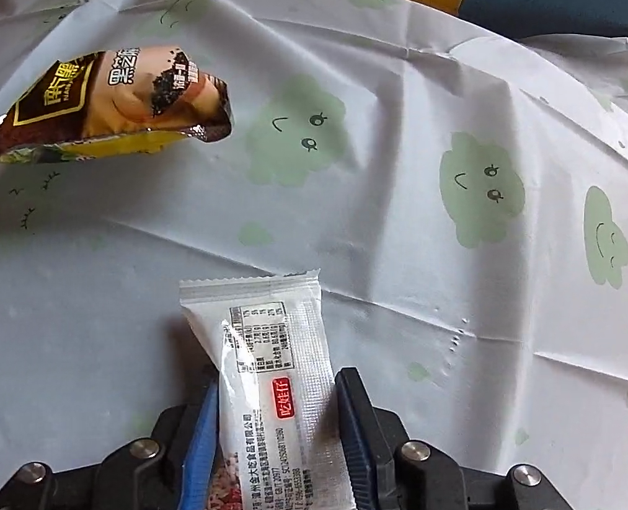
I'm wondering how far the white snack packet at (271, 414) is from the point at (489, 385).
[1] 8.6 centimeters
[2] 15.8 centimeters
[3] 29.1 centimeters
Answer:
[1]
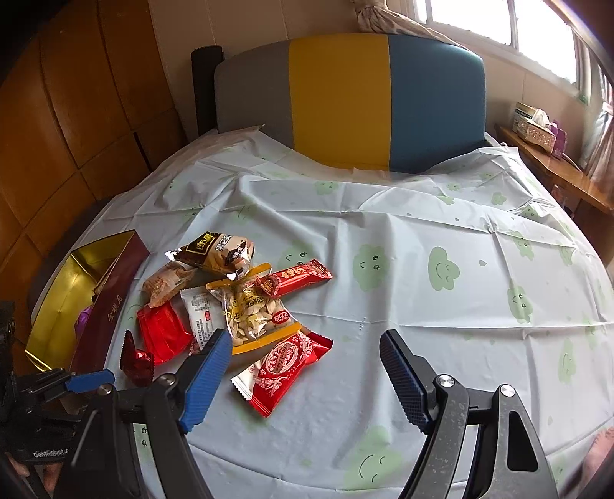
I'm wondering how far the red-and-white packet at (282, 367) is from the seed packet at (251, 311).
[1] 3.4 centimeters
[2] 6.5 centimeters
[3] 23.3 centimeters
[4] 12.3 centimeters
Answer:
[2]
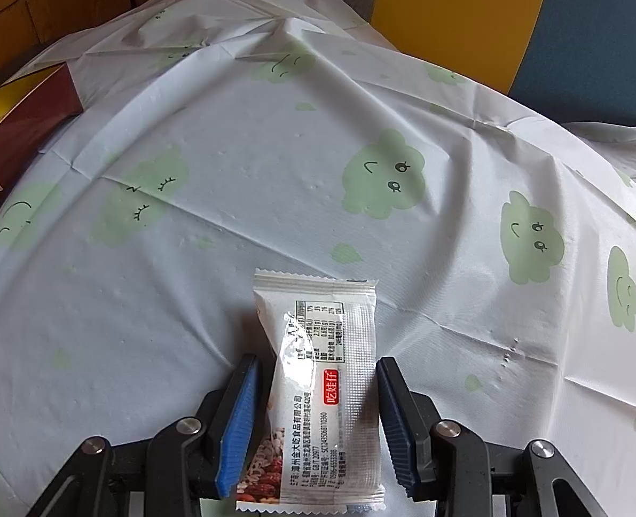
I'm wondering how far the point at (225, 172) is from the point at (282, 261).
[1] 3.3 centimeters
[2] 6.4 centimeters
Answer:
[2]
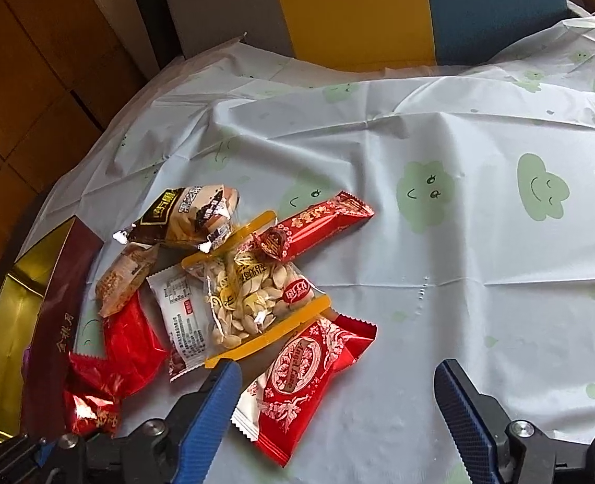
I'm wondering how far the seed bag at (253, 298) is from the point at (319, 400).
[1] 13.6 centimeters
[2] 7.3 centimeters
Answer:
[2]
